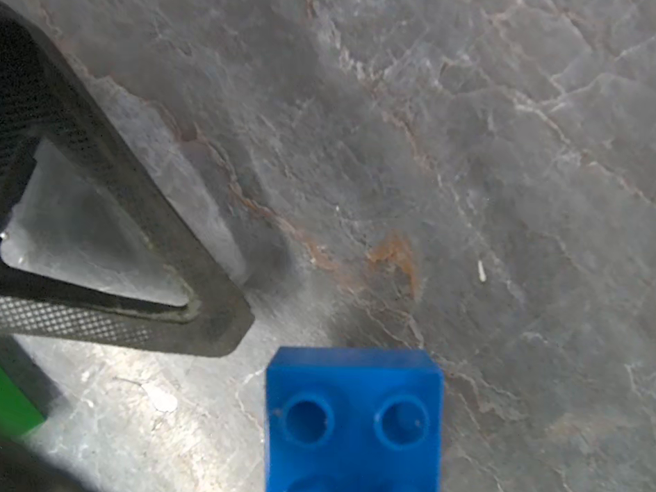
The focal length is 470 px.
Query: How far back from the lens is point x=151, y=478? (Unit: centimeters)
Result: 14.2cm.
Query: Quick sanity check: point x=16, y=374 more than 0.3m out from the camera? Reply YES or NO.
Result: NO.
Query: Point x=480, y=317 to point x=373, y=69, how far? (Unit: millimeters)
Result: 74mm.
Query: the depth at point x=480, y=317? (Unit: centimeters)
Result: 13.9cm.
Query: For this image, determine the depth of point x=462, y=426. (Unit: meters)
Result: 0.138m.
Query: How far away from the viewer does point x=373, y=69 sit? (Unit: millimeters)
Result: 141mm.
